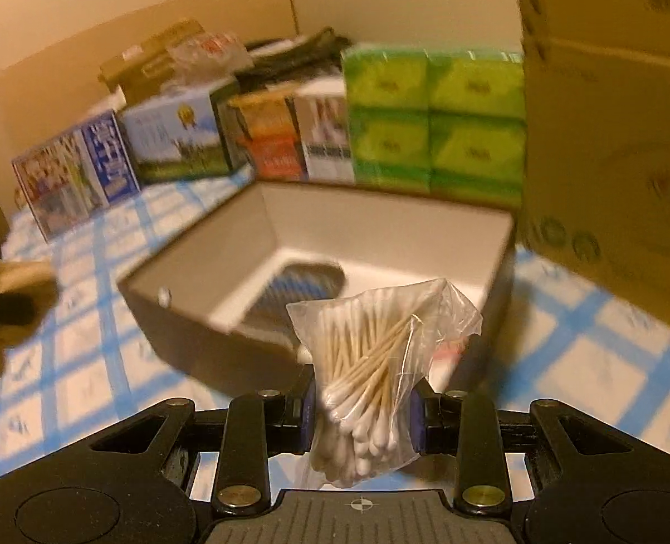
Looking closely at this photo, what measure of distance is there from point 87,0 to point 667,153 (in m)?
1.88

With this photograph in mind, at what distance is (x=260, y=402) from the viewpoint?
0.09 m

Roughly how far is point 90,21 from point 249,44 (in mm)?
708

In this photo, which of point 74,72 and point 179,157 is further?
point 74,72

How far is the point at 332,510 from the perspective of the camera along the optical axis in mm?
54

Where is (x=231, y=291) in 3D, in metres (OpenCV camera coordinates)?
(-0.137, 0.026, 0.542)

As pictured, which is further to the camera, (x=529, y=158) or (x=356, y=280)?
(x=356, y=280)

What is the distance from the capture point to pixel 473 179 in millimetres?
515

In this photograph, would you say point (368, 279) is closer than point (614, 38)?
No

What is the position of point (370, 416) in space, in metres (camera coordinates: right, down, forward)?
(0.011, 0.046, 0.126)

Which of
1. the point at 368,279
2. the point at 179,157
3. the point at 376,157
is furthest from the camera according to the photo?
the point at 179,157

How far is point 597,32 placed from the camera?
27.6 cm

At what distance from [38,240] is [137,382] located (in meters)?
0.71

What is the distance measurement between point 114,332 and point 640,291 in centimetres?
65.8

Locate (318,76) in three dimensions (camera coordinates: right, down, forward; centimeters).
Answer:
(-6.2, -66.0, 130.2)

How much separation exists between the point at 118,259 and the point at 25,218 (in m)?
0.69

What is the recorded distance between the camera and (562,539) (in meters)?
0.04

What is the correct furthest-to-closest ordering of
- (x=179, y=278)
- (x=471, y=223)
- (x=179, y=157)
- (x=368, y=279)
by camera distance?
(x=179, y=157) → (x=368, y=279) → (x=179, y=278) → (x=471, y=223)

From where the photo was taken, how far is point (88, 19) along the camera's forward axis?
4.060 ft

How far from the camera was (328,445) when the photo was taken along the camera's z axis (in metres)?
0.13

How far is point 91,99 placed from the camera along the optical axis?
134.9 cm

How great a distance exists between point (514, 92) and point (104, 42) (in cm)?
158.1

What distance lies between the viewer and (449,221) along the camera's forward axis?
42.6cm
